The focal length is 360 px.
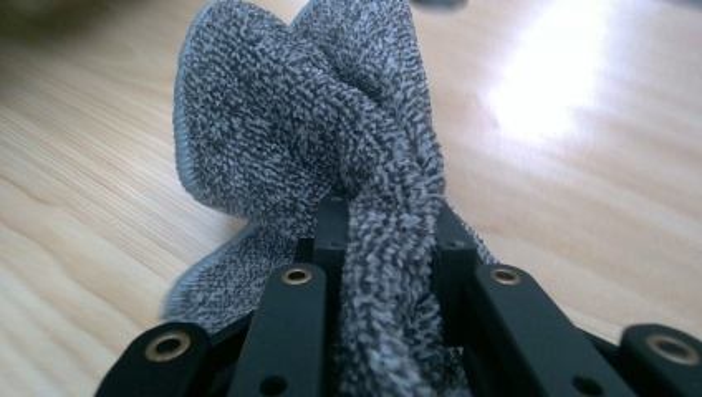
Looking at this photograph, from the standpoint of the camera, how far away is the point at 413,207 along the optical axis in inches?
3.23

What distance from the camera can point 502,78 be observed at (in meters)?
0.226

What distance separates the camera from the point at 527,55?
0.781 feet

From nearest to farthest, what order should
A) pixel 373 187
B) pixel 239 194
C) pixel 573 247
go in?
1. pixel 373 187
2. pixel 239 194
3. pixel 573 247

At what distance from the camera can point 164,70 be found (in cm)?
22.1

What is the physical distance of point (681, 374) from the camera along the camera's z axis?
0.051m

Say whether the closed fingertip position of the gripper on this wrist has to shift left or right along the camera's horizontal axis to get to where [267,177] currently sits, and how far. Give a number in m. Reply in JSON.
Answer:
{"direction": "left", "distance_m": 0.033}

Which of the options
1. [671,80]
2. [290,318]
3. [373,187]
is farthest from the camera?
[671,80]

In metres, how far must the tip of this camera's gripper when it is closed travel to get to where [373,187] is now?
0.029

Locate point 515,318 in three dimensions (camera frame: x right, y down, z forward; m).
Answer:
(0.028, 0.020, 0.061)

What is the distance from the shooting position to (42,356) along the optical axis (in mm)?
139

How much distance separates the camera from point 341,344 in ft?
0.223

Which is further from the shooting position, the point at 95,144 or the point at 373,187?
the point at 95,144

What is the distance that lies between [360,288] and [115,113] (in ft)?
0.652

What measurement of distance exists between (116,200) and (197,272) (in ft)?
0.215

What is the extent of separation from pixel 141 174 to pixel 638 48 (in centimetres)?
32.4

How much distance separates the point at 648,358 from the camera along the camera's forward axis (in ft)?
0.177

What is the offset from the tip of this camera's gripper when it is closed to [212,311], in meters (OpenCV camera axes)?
(-0.056, 0.030, 0.010)

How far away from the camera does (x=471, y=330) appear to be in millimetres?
74

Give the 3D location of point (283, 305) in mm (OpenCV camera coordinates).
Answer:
(-12, 19, 64)

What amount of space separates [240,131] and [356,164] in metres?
0.038

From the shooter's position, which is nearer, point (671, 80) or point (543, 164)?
point (543, 164)

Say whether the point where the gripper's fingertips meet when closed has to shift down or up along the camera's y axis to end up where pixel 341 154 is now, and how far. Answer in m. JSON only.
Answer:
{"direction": "up", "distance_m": 0.020}

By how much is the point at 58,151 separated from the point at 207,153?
138 mm

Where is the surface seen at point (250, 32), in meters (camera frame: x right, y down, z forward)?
(-0.027, -0.046, 0.098)

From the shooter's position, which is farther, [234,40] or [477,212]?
[477,212]

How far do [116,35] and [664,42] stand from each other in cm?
37.5
